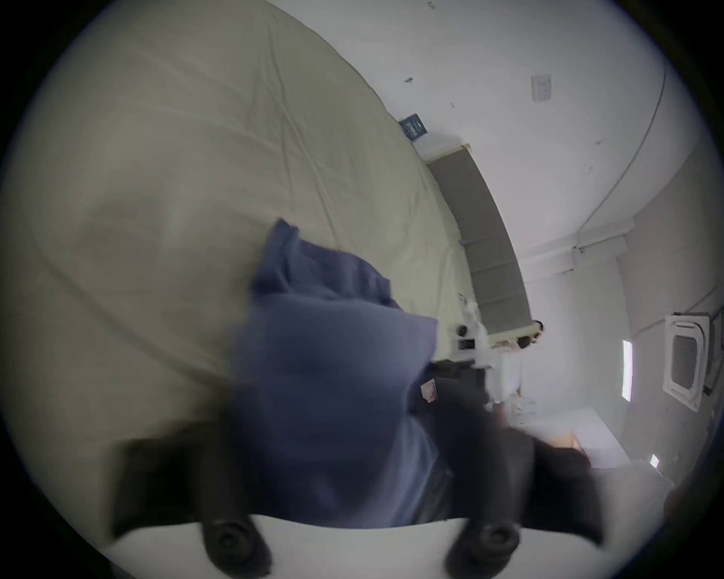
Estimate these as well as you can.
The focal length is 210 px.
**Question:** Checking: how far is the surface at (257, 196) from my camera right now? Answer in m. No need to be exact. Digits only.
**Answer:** 0.11

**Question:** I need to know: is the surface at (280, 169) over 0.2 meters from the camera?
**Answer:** No.

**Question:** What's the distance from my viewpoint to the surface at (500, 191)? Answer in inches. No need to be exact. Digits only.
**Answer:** 66

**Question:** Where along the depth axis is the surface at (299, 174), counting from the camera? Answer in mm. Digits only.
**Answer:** 149

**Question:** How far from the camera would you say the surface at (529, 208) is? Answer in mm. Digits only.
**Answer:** 1997

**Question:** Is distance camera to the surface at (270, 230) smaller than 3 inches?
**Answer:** No.

